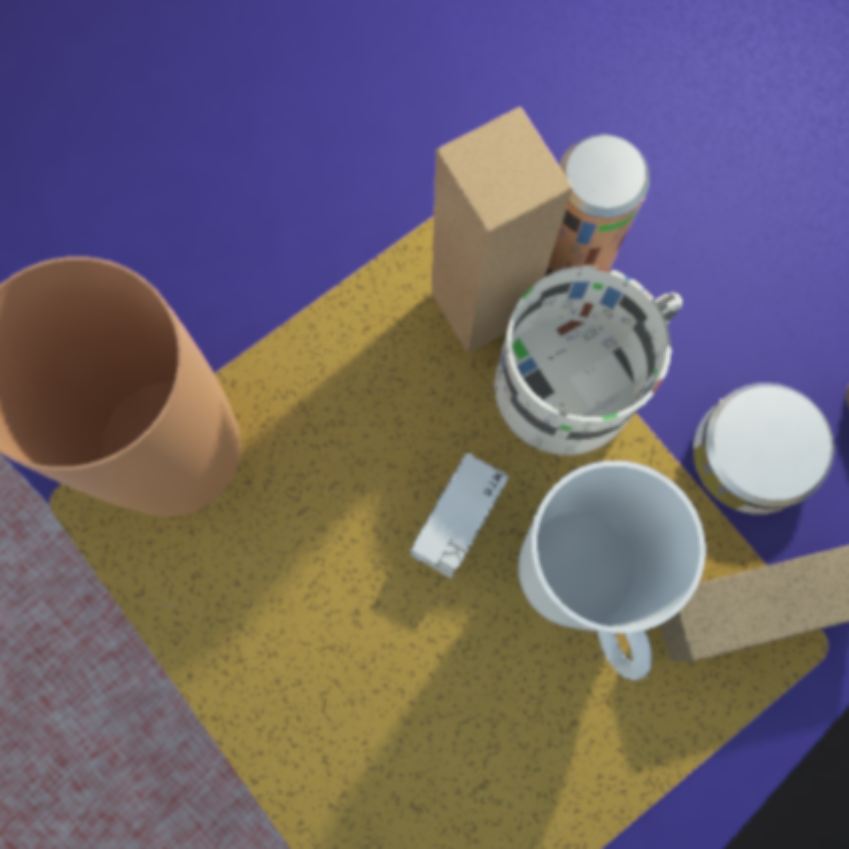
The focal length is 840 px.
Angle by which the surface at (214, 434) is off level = 88°
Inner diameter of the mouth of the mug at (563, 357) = 4 in
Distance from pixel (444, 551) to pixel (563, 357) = 7 in
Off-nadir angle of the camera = 16°
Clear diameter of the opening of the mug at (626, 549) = 4 in
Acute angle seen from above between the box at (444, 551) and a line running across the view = 60°
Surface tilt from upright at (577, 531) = 90°
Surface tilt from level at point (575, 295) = 90°
